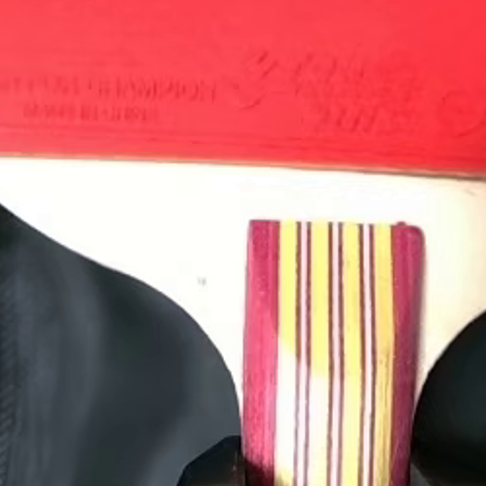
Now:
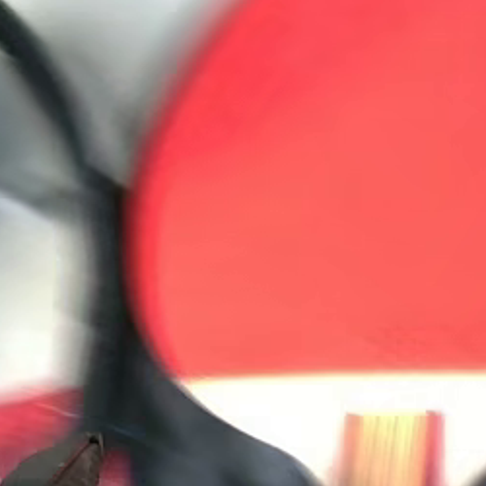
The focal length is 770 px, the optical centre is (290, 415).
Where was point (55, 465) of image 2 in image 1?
on the gripper
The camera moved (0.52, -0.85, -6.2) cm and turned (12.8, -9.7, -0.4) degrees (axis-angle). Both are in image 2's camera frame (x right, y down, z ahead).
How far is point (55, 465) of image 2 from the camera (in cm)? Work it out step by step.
Same point in image 1: it moves with the camera, so can't triangulate
Depth ≈ 11.0 cm
